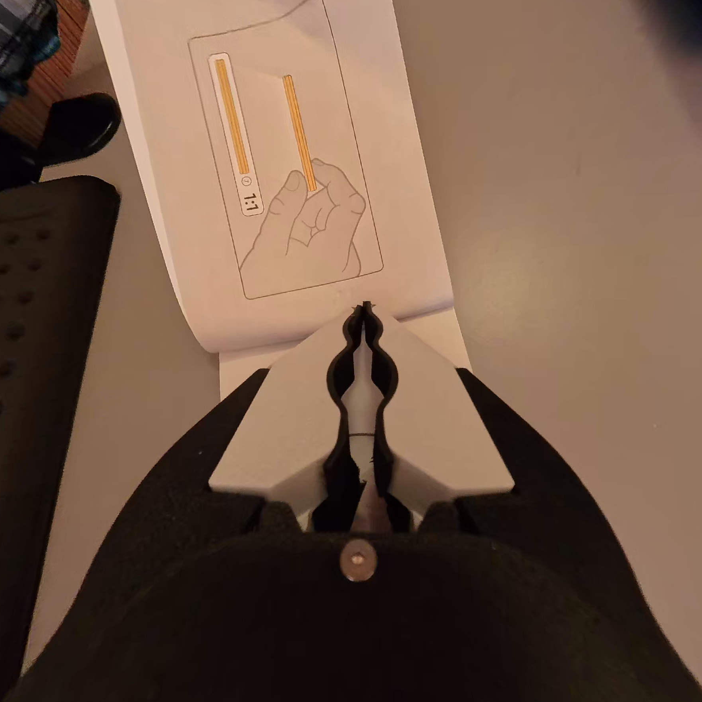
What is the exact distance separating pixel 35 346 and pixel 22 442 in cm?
5.2

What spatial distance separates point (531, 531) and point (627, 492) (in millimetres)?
103

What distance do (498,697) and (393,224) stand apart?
0.15 meters

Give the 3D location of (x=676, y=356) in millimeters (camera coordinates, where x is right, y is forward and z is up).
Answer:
(136, 129, -2)

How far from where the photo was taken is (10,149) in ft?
0.90

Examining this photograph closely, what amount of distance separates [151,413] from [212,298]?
7.5 cm

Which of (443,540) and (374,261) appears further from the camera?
(374,261)

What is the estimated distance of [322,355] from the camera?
0.10m

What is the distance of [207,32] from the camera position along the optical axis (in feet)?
0.48

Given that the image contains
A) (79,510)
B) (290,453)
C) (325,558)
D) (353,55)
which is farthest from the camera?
(79,510)

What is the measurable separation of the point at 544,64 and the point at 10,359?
1.141ft

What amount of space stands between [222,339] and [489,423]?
135 mm

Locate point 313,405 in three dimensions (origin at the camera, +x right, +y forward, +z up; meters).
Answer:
(-0.010, 0.083, -0.014)

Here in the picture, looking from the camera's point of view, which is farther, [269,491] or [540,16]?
[540,16]

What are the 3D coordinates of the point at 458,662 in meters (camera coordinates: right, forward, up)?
(0.013, 0.041, -0.039)

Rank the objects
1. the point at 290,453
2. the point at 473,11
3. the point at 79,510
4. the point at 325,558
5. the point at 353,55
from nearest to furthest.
the point at 325,558
the point at 290,453
the point at 353,55
the point at 79,510
the point at 473,11

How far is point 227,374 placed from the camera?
0.571 ft

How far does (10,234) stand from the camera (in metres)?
0.21

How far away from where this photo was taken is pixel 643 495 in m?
0.12

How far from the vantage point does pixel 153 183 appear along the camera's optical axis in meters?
0.16

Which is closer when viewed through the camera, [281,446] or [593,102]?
[281,446]

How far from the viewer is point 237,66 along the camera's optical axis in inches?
5.80

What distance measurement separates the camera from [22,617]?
16.5cm
